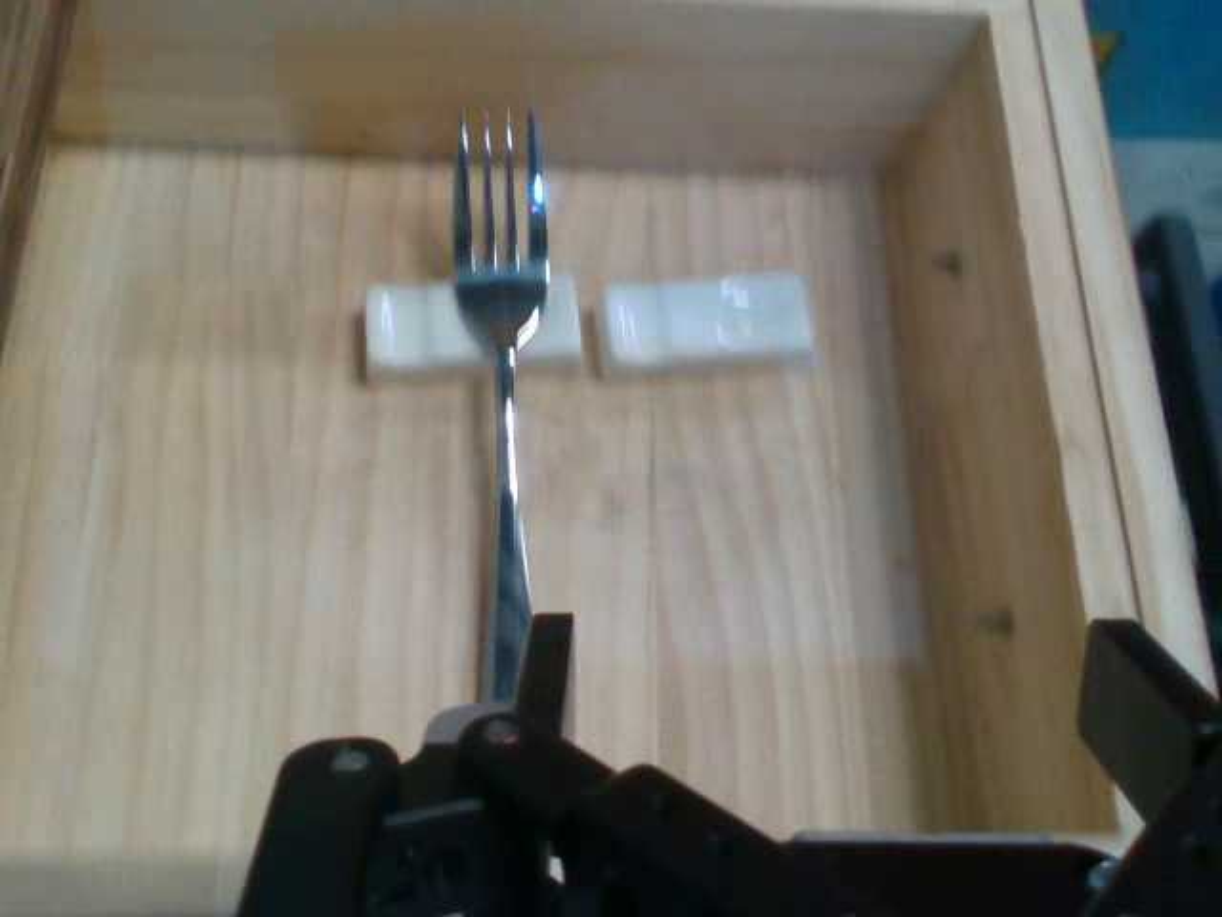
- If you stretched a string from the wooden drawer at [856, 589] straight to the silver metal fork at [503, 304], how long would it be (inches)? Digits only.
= 6.1
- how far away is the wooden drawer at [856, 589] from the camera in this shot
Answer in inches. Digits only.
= 15.4
